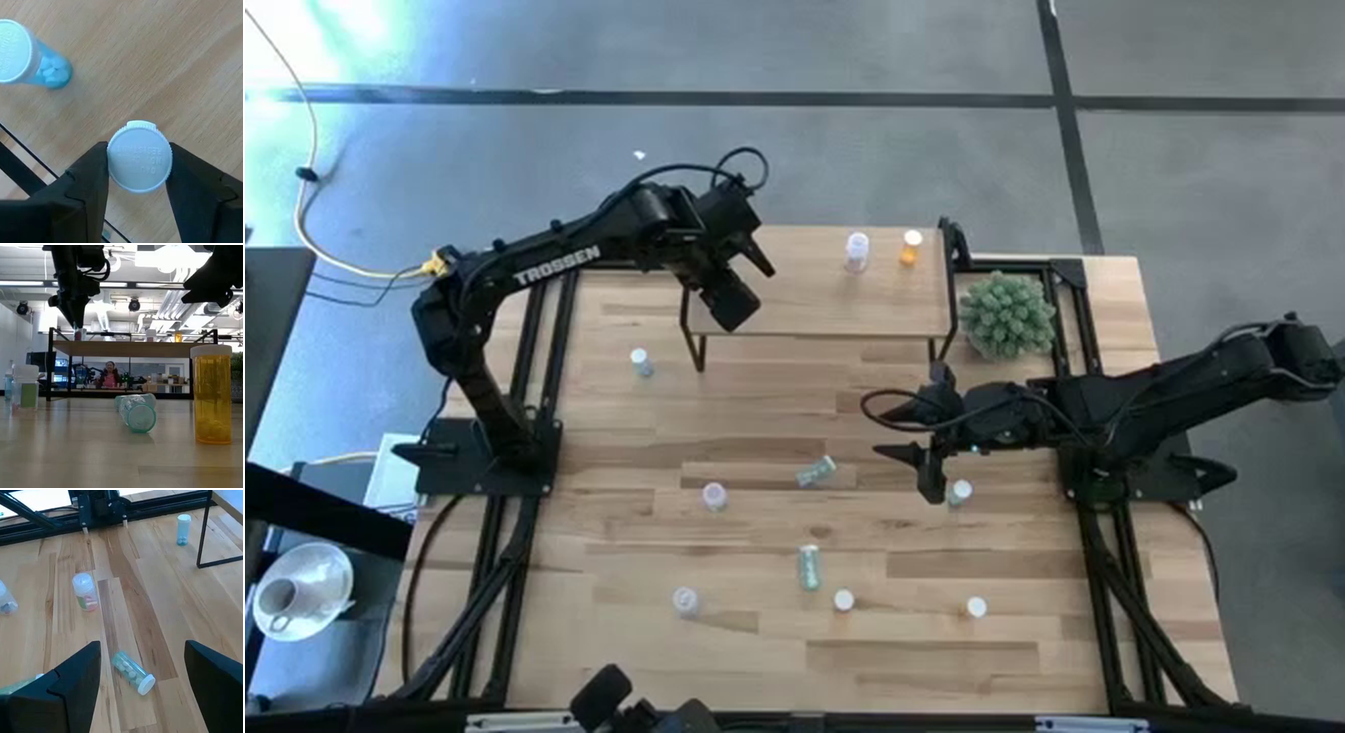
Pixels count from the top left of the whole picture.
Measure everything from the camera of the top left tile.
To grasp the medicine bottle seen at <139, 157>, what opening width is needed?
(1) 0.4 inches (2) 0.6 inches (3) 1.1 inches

3

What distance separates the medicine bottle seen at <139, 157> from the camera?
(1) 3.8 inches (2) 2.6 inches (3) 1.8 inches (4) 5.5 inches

1

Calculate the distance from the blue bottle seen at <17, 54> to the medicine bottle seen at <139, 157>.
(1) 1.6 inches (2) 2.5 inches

2

